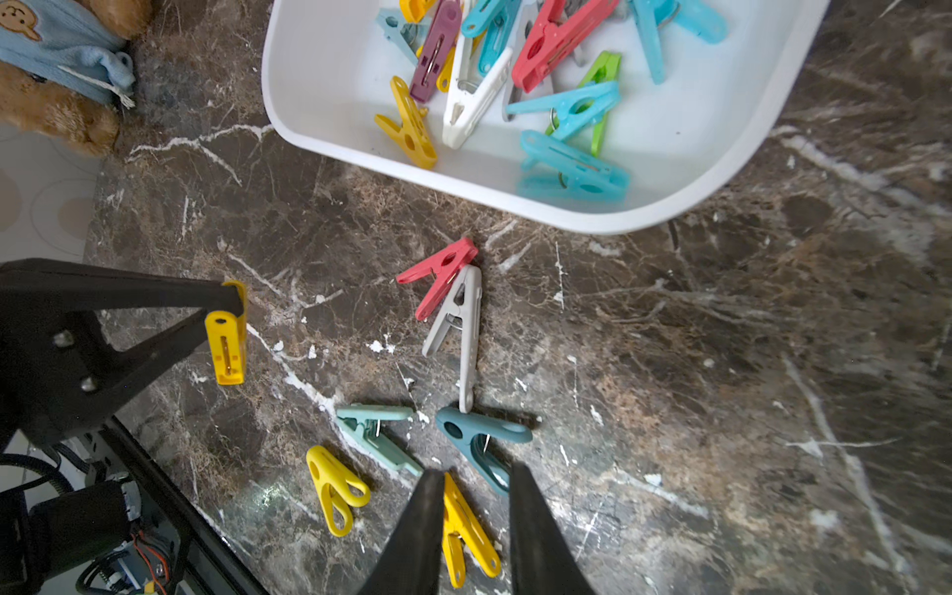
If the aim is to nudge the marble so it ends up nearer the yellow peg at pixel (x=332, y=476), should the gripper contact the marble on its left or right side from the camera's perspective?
Right
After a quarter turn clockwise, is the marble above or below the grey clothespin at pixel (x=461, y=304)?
Below
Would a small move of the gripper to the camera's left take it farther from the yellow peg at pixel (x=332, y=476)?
No
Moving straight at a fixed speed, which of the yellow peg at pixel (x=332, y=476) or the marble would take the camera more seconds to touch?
The yellow peg
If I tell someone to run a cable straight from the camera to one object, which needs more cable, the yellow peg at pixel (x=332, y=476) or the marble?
The yellow peg
